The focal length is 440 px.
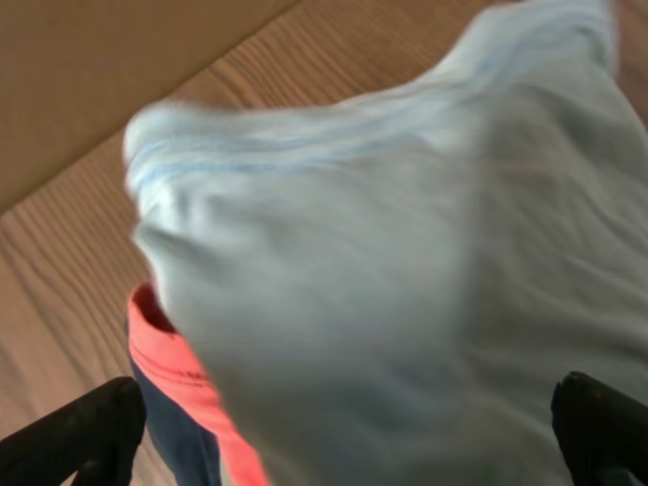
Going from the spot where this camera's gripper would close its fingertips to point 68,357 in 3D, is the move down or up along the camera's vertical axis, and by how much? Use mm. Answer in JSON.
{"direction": "down", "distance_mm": 39}

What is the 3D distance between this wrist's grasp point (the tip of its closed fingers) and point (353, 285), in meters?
0.146

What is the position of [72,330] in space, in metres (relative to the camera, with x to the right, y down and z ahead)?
(-0.163, 0.057, 0.293)

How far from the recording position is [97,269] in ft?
0.993

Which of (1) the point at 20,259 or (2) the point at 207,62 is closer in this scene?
(1) the point at 20,259

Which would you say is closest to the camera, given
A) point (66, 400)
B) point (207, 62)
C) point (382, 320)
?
point (382, 320)

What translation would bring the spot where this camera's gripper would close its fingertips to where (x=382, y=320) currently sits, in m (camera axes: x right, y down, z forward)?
(0.027, 0.008, 0.142)

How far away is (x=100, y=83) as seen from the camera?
0.979ft

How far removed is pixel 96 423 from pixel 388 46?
0.322 metres

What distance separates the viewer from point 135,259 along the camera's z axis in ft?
0.990

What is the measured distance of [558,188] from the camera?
0.866 feet

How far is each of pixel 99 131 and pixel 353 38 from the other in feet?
0.656

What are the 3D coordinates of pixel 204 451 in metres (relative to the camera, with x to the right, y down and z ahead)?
(-0.067, 0.118, 0.251)

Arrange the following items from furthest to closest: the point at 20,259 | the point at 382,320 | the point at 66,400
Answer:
the point at 20,259, the point at 66,400, the point at 382,320

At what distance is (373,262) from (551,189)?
12.3cm

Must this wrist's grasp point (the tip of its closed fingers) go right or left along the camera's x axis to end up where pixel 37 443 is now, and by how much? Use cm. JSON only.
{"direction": "left", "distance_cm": 4.7}

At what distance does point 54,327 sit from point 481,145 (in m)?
0.298

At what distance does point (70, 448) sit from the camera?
0.241 feet

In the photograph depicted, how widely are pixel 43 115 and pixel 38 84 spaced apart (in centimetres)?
2.4

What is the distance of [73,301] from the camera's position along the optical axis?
0.298 meters

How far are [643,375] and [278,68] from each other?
0.318m

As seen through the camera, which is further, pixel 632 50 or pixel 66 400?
pixel 632 50

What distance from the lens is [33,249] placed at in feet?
1.022

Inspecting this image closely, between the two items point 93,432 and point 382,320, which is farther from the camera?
point 382,320

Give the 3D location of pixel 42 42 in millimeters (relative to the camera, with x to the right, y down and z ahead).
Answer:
(-160, -114, 257)

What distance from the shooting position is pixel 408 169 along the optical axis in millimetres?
266

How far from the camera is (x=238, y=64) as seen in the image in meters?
0.338
